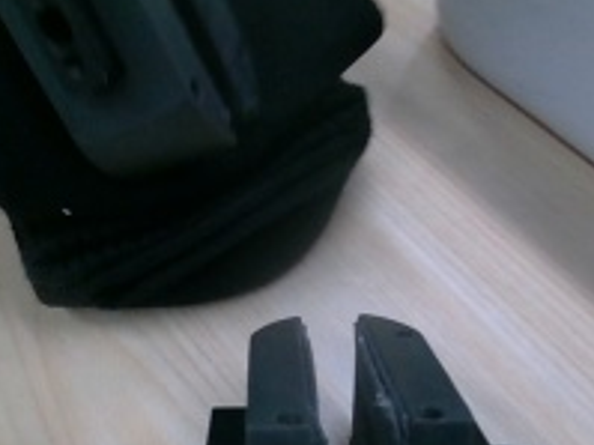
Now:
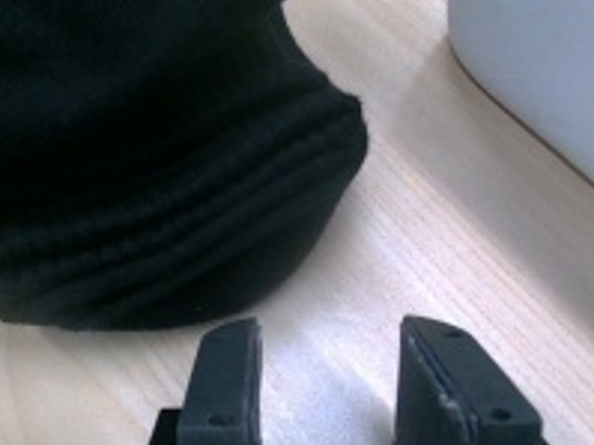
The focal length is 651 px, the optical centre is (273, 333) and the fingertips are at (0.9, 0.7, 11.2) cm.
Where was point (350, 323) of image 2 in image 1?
[352, 285]
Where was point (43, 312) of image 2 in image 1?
[85, 294]
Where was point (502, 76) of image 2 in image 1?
[490, 56]
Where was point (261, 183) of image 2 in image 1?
[279, 166]
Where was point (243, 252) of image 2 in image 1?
[266, 226]
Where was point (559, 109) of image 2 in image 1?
[544, 83]
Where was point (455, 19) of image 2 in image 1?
[443, 9]
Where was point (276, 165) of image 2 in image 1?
[291, 151]
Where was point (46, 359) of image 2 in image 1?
[78, 335]
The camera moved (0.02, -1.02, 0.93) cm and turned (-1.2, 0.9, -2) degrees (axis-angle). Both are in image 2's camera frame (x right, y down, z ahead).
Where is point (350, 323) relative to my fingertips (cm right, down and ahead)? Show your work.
Match in image 1: (352, 285)
Lens distortion: small
Without the rotation = (352, 285) rotated by (1.2, -0.9, 2) degrees = (344, 274)
Disparity in y = 274 - 323 = -49 px
Pixels from centre = 274 - 333 = -59 px
Depth = (focal length × move down - pixels from centre × move ahead) / disparity = (651 × (-1.02) - (-59) × 0.93) / (-49) = (-664.02 - (-54.87)) / (-49) = -609.15 / (-49) = 12.4 cm
Right of the camera = (x - centre x) × depth / focal length = (350 - 273) × 12.4 / 651 = 1.5 cm
Down from the camera = (y - centre y) × depth / focal length = (323 - 333) × 12.4 / 651 = -0.2 cm
Offset = (right, down, depth) - fingertips = (1.5, -0.2, 12.4) - (0.9, 0.7, 11.2) = (0.6, -0.9, 1.2) cm
Would closing now pinch that exact spot? maybe
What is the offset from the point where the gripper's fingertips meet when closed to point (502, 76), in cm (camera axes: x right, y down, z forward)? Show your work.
Match in image 1: (490, 56)
Lens distortion: small
Without the rotation = (490, 56) rotated by (1.2, -0.9, 2) degrees = (490, 49)
Disparity in y = 49 - 76 = -27 px
Pixels from centre = 49 - 333 = -284 px
Depth = (focal length × move down - pixels from centre × move ahead) / disparity = (651 × (-1.02) - (-284) × 0.93) / (-27) = (-664.02 - (-264.12)) / (-27) = -399.9 / (-27) = 14.8 cm
Right of the camera = (x - centre x) × depth / focal length = (502 - 273) × 14.8 / 651 = 5.2 cm
Down from the camera = (y - centre y) × depth / focal length = (76 - 333) × 14.8 / 651 = -5.8 cm
Offset = (right, down, depth) - fingertips = (5.2, -5.8, 14.8) - (0.9, 0.7, 11.2) = (4.3, -6.5, 3.6) cm
Would closing now pinch that exact spot? no
